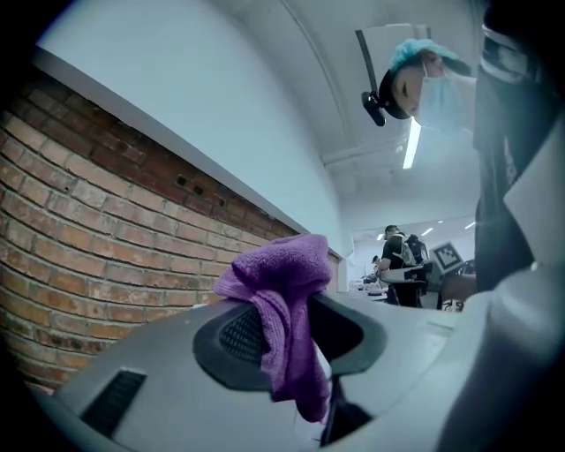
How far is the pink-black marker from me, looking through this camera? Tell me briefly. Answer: I can't answer that: there isn't a pink-black marker in the photo.
